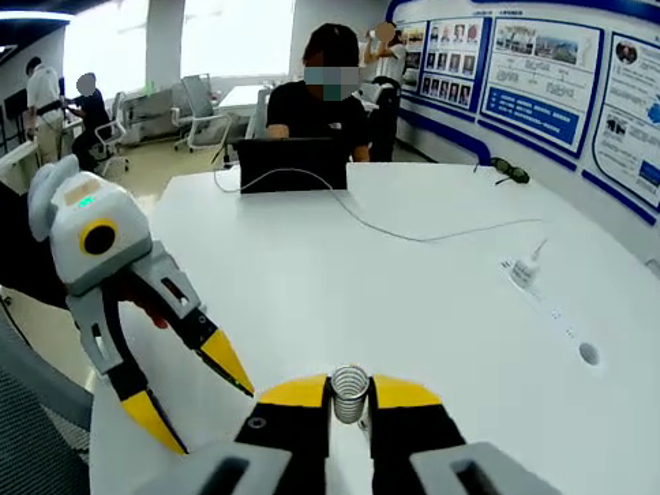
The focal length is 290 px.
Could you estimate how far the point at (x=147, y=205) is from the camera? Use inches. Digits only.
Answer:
82.9
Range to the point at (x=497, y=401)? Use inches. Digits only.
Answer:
8.9
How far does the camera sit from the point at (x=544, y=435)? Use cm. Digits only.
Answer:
18.1
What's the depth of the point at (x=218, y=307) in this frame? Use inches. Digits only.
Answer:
12.6
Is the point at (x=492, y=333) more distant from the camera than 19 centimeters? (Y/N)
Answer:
Y
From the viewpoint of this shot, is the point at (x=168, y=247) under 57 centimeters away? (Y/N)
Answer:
Y
